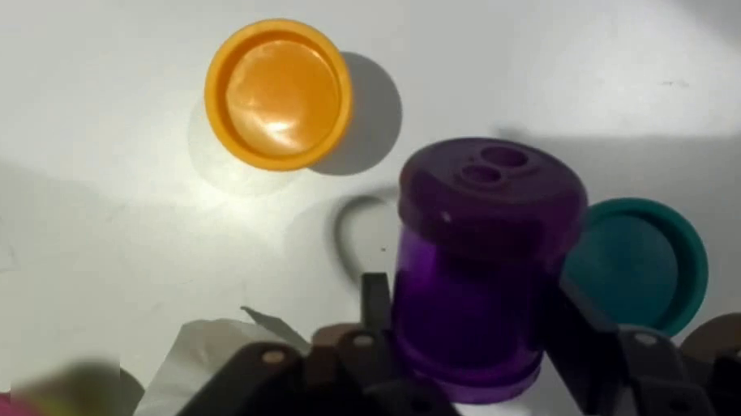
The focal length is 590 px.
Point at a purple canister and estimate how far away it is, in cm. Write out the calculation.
Pixel: (493, 196)
Opposite edges: (398, 250), (547, 287)
Size in pixels = sqrt((547 - 398)^2 + (287 - 250)^2) = 154 px
True size ≈ 3.6 cm
Depth = focal length * true size / size in pixels = 590 * 3.6 / 154 = 13.8 cm
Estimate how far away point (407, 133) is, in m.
0.25
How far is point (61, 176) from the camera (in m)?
0.26
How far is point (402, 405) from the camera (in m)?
0.10
